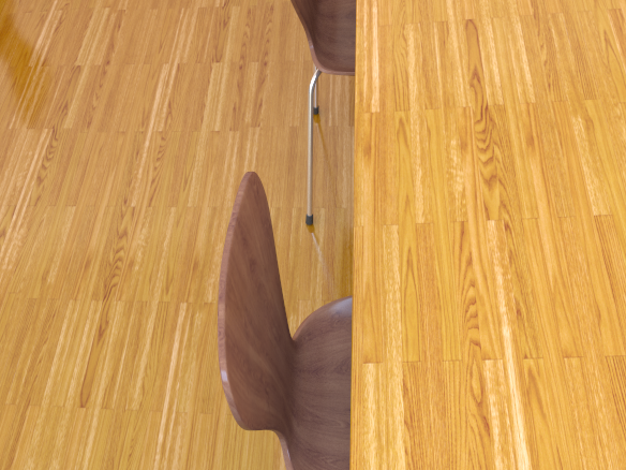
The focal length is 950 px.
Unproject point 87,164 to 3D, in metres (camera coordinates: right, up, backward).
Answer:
(-0.59, 0.18, -2.46)

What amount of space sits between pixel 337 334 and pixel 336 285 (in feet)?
1.91

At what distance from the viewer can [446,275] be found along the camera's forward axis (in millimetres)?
1265

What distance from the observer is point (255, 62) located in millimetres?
2702

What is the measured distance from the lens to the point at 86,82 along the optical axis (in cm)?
272

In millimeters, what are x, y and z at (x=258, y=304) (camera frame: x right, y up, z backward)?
(-75, -96, -1308)

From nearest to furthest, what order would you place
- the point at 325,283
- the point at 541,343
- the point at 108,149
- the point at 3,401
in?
the point at 541,343 → the point at 3,401 → the point at 325,283 → the point at 108,149

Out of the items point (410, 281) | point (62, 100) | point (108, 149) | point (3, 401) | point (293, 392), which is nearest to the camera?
point (410, 281)

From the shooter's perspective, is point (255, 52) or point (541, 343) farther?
point (255, 52)

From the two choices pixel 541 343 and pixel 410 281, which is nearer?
pixel 541 343

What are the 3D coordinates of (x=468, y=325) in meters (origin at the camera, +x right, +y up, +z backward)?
(0.20, -0.11, -1.20)

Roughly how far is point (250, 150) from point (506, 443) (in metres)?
1.48

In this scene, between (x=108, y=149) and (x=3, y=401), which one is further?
(x=108, y=149)

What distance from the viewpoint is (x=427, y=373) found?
1.16 m

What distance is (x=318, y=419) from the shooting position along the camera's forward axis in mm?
1396

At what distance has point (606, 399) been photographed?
111cm

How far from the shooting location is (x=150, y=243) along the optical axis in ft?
7.33

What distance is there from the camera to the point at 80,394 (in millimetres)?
1940

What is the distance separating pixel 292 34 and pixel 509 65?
1.30 metres

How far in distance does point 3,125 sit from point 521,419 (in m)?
1.94

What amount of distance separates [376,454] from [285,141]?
57.3 inches

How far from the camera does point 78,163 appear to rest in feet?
8.10

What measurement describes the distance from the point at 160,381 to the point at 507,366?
97 cm
